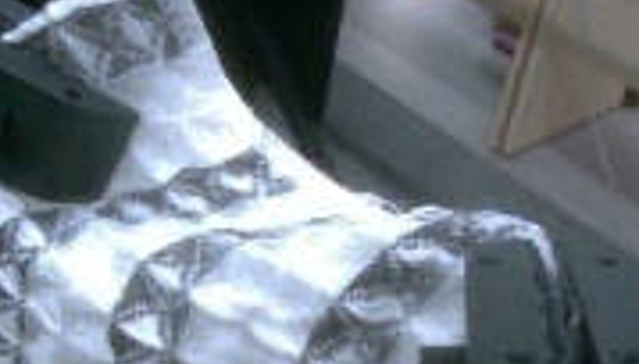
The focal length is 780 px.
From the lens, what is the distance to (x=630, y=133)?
2.147 m

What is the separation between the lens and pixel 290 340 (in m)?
0.113

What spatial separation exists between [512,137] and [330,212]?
6.104 ft

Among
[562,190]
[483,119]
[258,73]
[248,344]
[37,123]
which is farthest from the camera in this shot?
[483,119]

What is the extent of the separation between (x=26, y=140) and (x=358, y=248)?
0.071 meters

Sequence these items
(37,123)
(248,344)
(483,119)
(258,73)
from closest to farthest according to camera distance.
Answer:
(248,344) < (37,123) < (258,73) < (483,119)

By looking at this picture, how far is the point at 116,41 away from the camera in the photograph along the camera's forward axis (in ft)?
0.525

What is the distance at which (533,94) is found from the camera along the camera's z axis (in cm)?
188.8

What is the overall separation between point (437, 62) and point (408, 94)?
24.4 centimetres

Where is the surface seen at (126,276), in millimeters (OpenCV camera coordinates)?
(-35, 18, 155)

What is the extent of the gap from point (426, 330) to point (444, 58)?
233.7 centimetres

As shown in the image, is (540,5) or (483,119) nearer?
(540,5)

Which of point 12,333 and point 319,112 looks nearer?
point 12,333

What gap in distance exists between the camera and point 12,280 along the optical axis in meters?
0.161

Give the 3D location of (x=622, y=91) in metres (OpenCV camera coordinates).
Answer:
(0.896, -0.275, 2.208)

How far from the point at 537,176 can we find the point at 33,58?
1.845 m

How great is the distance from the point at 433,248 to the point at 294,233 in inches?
1.17

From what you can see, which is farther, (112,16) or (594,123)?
(594,123)

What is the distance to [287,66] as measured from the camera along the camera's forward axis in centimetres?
168.5

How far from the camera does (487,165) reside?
6.287 ft

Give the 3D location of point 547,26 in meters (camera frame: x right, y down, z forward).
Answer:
(0.534, -0.364, 1.782)

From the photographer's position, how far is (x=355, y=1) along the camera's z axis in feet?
8.648

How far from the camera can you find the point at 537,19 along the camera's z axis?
1779 millimetres
